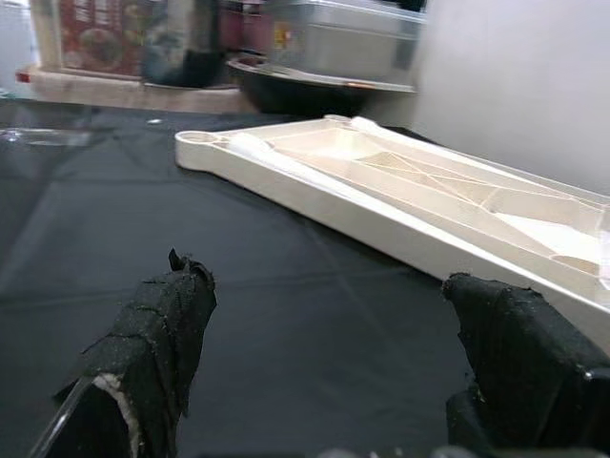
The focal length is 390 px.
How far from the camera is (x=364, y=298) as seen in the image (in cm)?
28.4

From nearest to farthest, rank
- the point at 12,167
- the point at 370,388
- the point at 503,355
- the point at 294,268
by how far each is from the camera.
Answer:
the point at 503,355, the point at 370,388, the point at 294,268, the point at 12,167

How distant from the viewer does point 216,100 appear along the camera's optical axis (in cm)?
97.8

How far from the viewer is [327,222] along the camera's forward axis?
0.372 meters

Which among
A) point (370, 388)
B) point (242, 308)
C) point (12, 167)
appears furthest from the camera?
point (12, 167)

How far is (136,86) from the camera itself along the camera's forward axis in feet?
2.969

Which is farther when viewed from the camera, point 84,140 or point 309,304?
point 84,140

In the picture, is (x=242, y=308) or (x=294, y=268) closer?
(x=242, y=308)

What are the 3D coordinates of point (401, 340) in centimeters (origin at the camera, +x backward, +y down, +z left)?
(-24.9, 7.0, -5.9)

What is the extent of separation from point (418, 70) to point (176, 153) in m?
0.593

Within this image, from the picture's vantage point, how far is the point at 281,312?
0.835 feet

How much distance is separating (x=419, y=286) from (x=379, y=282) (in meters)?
0.033

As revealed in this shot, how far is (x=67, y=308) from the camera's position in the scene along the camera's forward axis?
22.8cm

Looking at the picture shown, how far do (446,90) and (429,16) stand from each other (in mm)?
153

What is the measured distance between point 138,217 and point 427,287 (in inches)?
9.94

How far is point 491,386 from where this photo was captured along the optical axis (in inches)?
3.30

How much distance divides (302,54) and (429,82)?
0.277 m

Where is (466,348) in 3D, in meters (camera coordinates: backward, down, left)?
(-0.095, 0.029, -0.038)

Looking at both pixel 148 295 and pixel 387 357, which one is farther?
pixel 387 357

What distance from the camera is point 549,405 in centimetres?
6.6

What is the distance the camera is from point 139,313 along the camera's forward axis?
0.241 ft

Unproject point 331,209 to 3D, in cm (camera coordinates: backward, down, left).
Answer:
(-36.7, -2.0, -2.1)

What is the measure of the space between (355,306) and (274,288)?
0.058 meters
